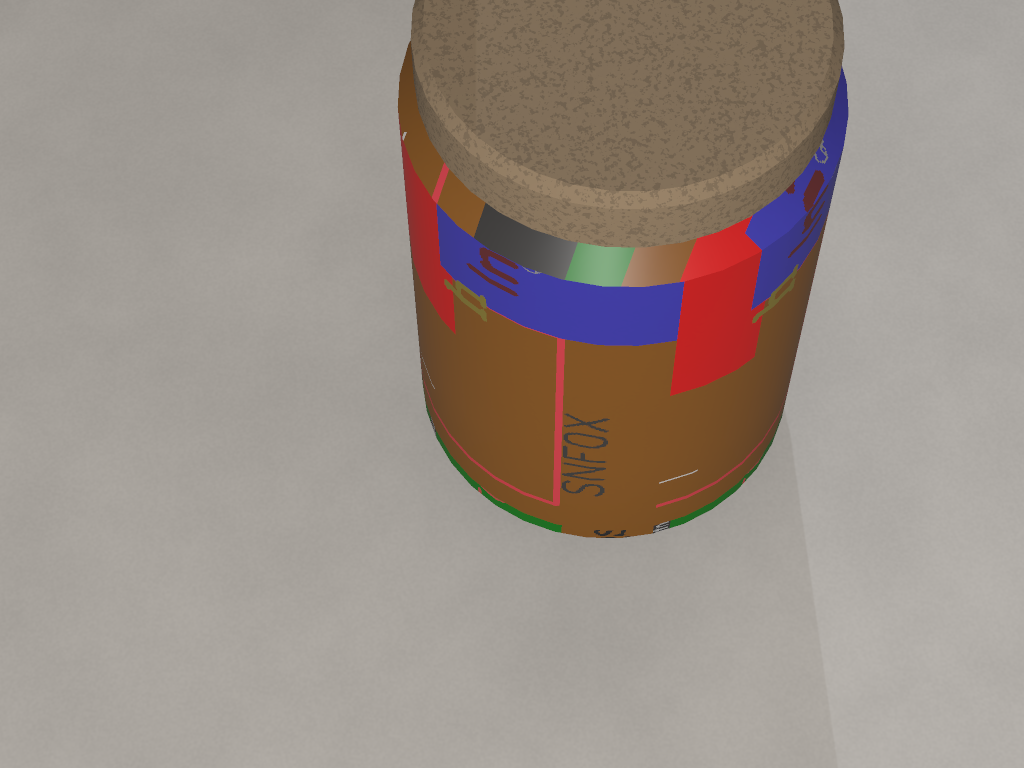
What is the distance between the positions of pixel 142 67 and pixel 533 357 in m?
0.167

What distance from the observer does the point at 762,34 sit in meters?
0.339

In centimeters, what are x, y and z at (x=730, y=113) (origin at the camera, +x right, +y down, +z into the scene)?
(3.4, -4.2, 33.1)

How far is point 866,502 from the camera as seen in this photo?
0.435 m

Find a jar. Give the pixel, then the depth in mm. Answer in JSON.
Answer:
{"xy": [615, 242], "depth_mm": 334}

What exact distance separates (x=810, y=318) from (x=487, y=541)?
0.087m

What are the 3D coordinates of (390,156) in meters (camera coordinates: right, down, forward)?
(-0.027, -0.051, 0.477)

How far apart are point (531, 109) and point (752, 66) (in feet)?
0.119

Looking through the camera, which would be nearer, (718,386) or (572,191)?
(572,191)

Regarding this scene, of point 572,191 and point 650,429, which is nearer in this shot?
point 572,191

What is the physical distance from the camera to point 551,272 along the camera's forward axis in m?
0.341

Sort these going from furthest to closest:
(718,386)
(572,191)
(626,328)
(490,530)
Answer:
(490,530)
(718,386)
(626,328)
(572,191)

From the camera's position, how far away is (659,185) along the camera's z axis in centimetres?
32.5

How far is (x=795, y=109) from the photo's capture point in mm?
332

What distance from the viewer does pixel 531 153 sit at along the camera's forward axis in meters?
0.328

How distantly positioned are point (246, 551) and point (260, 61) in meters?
0.124

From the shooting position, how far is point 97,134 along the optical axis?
0.481 m

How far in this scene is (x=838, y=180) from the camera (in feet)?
1.553
